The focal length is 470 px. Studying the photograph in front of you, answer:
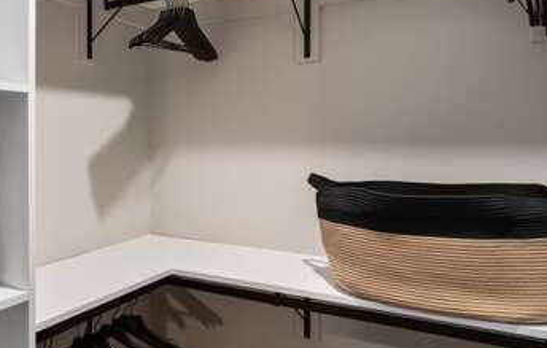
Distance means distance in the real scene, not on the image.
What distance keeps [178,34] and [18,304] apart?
95 cm

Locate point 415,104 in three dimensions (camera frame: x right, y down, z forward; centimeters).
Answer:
(43, -22, 154)

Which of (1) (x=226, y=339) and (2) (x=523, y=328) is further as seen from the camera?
(1) (x=226, y=339)

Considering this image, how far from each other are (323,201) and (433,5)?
0.72 metres

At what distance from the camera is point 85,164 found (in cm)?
155

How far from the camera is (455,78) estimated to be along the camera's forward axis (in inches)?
58.7

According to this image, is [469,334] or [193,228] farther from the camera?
[193,228]

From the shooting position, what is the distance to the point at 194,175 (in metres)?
1.82

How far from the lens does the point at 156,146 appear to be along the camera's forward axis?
1.88 metres

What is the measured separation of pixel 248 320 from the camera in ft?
5.88

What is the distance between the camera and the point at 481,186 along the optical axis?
142cm

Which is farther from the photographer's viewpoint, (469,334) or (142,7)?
(142,7)

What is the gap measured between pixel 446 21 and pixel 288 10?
0.50 metres

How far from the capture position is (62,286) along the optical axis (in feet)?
4.04

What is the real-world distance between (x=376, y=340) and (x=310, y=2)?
1145 millimetres

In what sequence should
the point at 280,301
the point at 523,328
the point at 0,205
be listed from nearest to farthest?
the point at 0,205 < the point at 523,328 < the point at 280,301

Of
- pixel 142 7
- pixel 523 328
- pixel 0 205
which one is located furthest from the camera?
pixel 142 7

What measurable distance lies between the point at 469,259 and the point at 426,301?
0.47 feet

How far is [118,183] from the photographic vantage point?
1710 mm

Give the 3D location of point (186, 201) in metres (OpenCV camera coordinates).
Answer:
(-0.35, 0.11, 1.85)

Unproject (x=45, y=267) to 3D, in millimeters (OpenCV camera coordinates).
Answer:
(-707, 290, 1395)

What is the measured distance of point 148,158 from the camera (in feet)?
6.19

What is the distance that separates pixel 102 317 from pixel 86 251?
26cm
